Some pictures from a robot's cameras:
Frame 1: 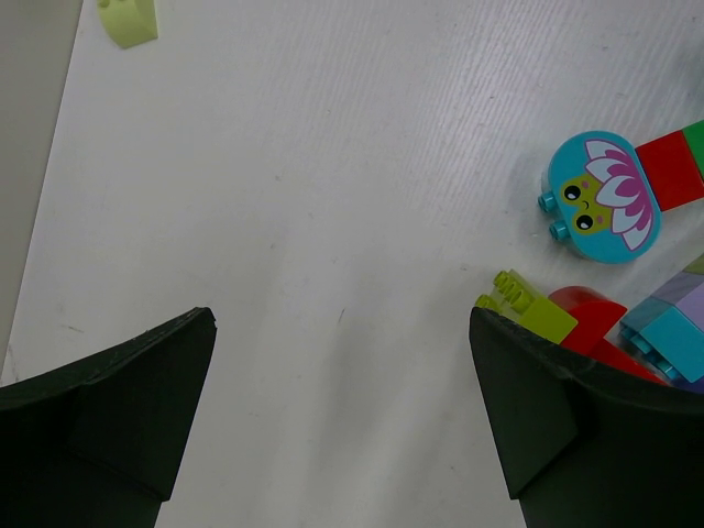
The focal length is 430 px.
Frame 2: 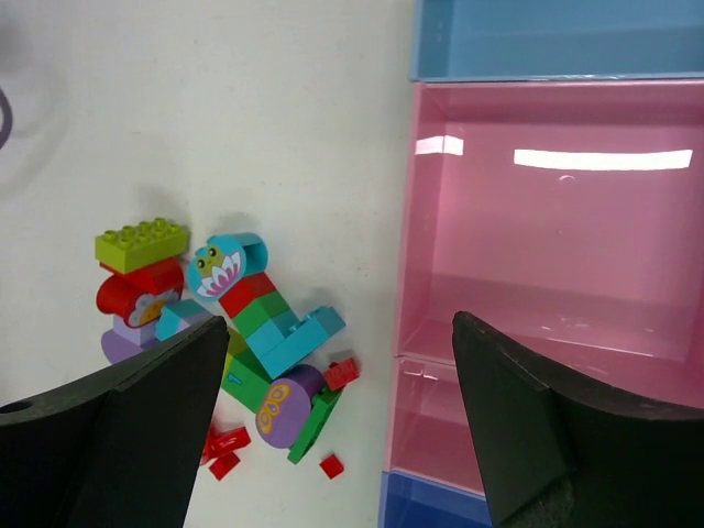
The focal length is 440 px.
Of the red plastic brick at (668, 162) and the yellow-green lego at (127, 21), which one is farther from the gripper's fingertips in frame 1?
yellow-green lego
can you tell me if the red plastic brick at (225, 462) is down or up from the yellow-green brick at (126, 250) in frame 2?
down
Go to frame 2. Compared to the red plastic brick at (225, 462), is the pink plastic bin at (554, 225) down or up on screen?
up
